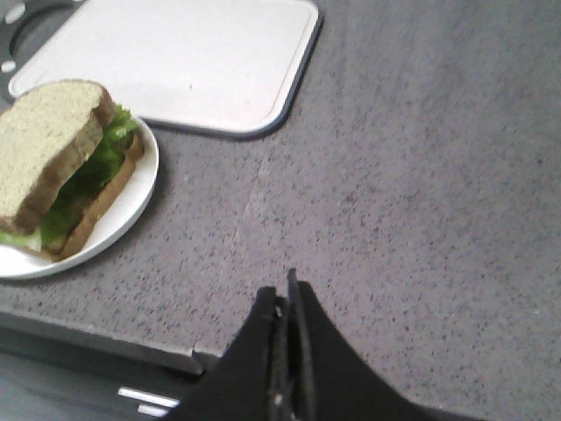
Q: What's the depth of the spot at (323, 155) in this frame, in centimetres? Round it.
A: 39
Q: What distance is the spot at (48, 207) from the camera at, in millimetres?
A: 299
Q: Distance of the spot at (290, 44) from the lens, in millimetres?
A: 489
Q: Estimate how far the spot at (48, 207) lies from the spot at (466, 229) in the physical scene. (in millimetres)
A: 306
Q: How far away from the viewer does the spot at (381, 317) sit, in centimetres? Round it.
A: 30
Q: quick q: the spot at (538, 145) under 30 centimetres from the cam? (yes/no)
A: No.
